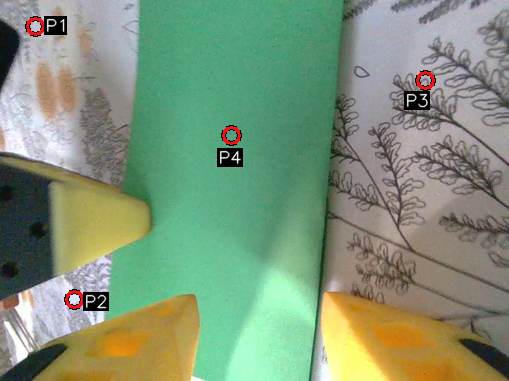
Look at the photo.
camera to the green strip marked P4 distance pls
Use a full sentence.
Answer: Relative to the camera, the green strip marked P4 sits at a depth of 11.1 cm.
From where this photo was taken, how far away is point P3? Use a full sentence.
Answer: From the viewpoint of this photo, point P3 is 7.0 cm away.
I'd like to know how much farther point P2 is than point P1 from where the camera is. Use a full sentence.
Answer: Behind point P1, at a greater camera distance, sits point P2, by 5.4 cm.
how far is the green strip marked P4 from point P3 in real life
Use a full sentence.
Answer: The green strip marked P4 lies at a distance from point P3 of about 6.3 cm.
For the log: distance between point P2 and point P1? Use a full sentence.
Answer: The estimated distance from point P1 to point P2 is 22.1 cm.
